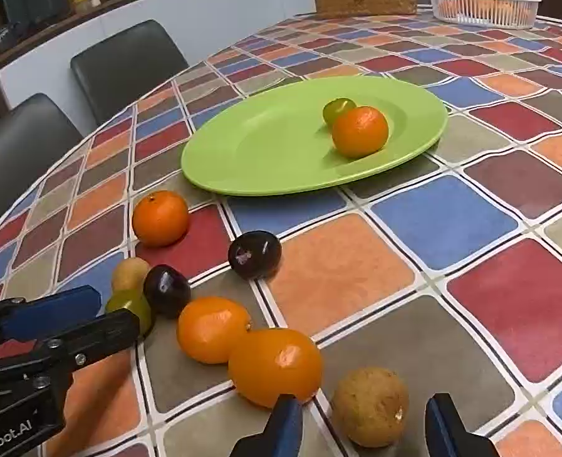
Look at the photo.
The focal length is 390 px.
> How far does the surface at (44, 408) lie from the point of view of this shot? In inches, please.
Roughly 3.9 inches
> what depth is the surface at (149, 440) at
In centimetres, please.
Roughly 15.0 centimetres
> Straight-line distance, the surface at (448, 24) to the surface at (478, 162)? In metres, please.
Roughly 0.618 metres
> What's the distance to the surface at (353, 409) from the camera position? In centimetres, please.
Roughly 11.7 centimetres
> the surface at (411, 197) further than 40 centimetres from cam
Nope
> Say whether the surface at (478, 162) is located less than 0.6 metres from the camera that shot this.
Yep
